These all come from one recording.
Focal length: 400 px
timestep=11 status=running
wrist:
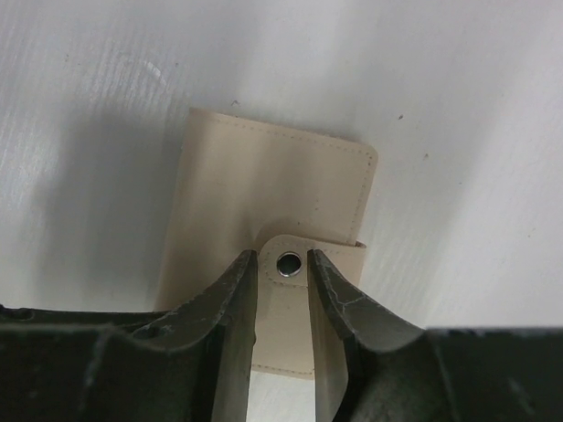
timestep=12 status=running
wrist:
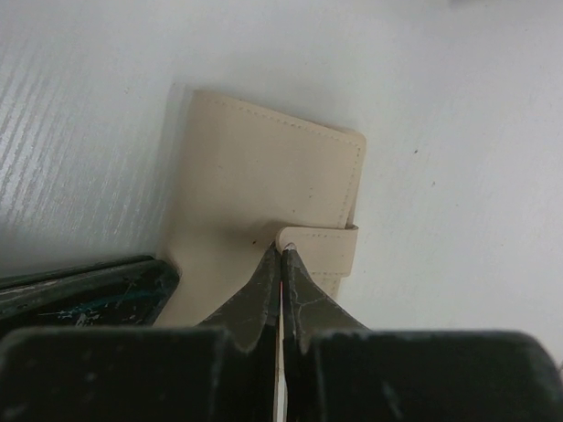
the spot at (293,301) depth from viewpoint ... 9.3 cm.
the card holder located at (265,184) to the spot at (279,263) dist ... 3.6 cm.
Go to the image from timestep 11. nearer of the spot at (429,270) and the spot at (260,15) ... The spot at (260,15).
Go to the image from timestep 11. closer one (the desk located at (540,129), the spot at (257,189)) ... The spot at (257,189).
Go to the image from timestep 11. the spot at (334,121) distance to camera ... 16.6 cm.
